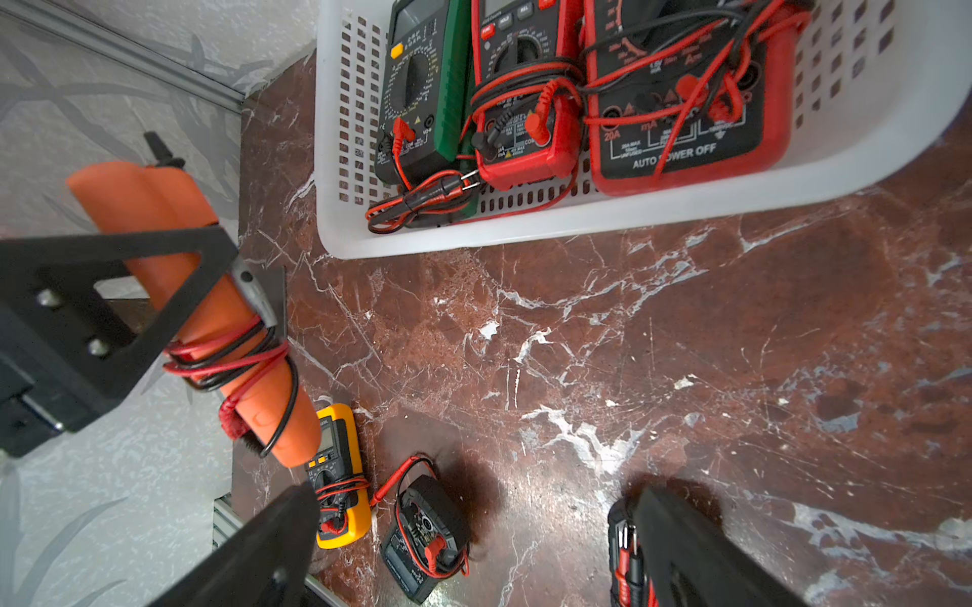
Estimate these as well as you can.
If sunlight bounced off a mirror at the yellow multimeter at [335, 471] and landed on the red multimeter at [524, 32], which way in the frame would the reflected light travel, right or left? Right
If the arm must stay on the far side of the red multimeter at [524, 32] from the yellow multimeter at [335, 471], which side of the red multimeter at [524, 32] should it be on, right or left? Right
In OpenGL-style texture coordinates with v = 0 at the bottom of the image, which has the smaller v, the red multimeter at [524, 32] or the yellow multimeter at [335, 471]? The yellow multimeter
